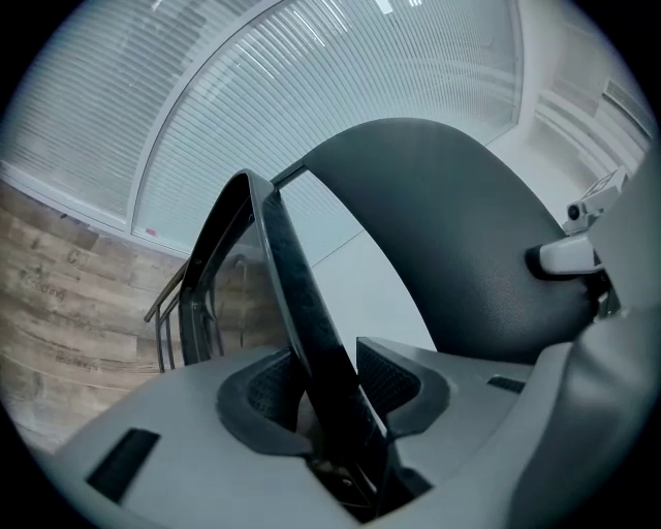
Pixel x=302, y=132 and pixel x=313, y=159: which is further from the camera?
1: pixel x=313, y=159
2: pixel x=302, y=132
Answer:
2: pixel x=302, y=132
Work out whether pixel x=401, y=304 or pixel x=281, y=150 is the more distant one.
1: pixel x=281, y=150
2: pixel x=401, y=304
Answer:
2: pixel x=401, y=304
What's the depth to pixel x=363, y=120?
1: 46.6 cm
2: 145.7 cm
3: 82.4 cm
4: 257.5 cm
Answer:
1: 46.6 cm
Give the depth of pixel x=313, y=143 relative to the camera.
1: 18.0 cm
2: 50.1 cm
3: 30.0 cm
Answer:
2: 50.1 cm
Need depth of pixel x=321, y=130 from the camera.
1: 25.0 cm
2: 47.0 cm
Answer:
2: 47.0 cm
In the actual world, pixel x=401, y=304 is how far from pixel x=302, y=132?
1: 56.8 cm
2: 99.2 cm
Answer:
2: 99.2 cm
